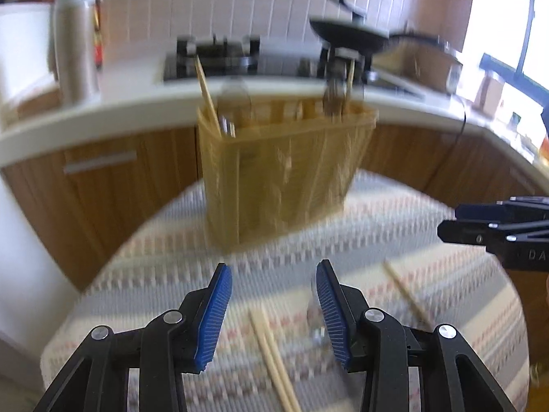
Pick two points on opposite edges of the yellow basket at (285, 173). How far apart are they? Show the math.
Physical size ≈ 15.2 cm
Edges: (285, 97), (298, 228)
Apparent size = √((298 - 285)² + (228 - 97)²) = 132 px
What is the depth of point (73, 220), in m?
0.386
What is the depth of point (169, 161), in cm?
40.0
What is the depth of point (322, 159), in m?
0.241
